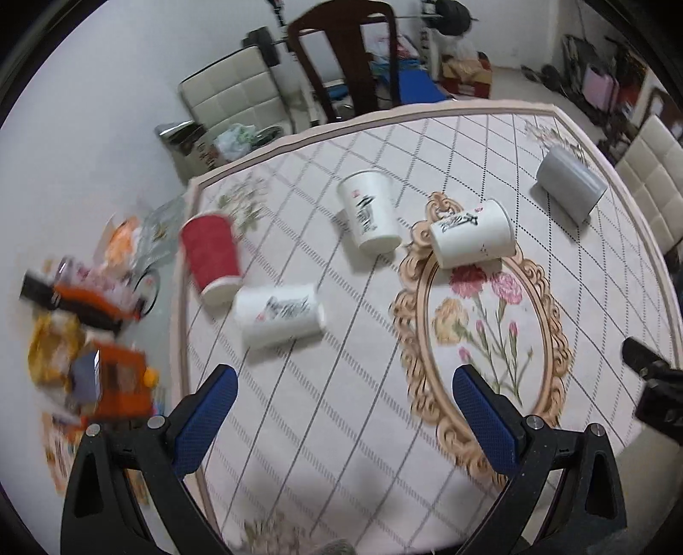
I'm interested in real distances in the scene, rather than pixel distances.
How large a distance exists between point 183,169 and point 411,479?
107.6cm

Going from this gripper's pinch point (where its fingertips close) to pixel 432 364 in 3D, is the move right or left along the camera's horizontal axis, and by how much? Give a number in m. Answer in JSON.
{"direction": "right", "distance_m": 0.096}

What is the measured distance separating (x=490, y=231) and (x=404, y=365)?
6.63 inches

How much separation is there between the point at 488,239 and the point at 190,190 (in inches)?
21.43

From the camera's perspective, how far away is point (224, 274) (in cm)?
30.1

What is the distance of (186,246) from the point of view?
0.31 metres

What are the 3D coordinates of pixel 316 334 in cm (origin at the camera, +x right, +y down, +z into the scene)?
(-3.1, 5.3, 30.2)

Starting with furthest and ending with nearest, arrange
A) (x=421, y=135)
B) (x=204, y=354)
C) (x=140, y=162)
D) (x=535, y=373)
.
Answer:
(x=140, y=162), (x=421, y=135), (x=204, y=354), (x=535, y=373)

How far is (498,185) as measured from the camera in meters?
0.32

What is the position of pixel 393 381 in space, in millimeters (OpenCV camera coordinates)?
(54, 99, 265)

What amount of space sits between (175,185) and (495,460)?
1.03 m

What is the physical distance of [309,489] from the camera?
0.24 metres

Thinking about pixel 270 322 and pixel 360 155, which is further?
pixel 360 155

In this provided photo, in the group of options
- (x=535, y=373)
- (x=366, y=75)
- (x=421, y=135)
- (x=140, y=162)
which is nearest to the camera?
(x=535, y=373)

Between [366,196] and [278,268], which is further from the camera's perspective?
[278,268]

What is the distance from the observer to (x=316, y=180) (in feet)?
1.26

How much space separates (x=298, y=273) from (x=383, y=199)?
141 millimetres

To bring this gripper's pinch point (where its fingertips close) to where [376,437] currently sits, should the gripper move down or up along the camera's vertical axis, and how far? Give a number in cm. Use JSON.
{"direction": "down", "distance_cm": 12.4}

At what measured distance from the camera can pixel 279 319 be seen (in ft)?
0.85

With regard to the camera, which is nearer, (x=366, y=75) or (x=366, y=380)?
(x=366, y=380)

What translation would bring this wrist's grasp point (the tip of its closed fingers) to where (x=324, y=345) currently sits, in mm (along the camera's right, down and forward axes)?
(-21, 30, 165)

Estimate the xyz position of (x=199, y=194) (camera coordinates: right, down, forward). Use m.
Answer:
(-0.289, -0.191, 0.447)

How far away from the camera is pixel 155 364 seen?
1.133 feet

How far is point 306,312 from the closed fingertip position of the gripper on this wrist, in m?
0.14

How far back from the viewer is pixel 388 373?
27.0cm

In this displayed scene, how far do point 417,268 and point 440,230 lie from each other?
6.0cm

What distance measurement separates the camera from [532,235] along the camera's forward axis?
0.28 m
